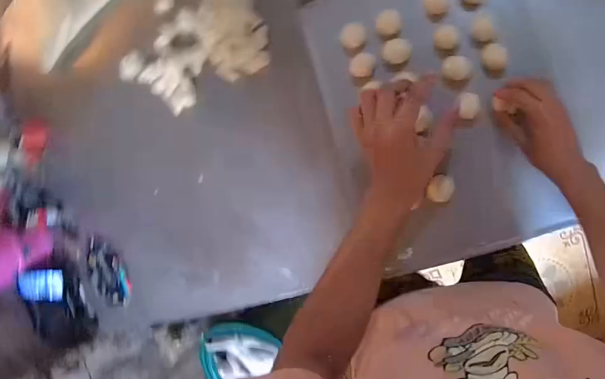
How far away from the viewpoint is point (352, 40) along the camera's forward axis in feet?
1.734

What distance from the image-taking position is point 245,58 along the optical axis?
2.069 feet

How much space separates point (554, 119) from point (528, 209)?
17.8cm

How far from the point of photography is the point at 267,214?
690mm

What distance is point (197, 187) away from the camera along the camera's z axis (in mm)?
739

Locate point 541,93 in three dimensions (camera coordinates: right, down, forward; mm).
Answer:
(309, -126, 419)

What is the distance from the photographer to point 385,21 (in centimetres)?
50.2

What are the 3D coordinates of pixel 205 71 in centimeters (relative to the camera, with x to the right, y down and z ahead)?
(-18.7, -20.9, 67.2)

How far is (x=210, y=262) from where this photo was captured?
30.35 inches

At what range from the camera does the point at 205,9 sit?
2.139ft

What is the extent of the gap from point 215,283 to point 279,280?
16.3 centimetres

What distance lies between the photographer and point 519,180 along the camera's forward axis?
535 mm

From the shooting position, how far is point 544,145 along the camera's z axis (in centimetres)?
40.4

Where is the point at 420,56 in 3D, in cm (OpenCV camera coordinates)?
(16.1, -18.7, 49.5)
